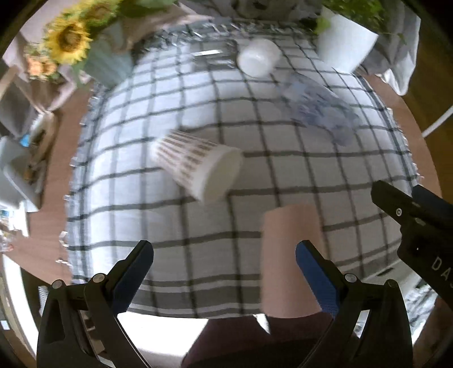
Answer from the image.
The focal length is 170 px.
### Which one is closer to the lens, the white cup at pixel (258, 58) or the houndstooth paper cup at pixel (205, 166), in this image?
The houndstooth paper cup.

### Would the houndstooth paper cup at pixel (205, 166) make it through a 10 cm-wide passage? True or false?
True.

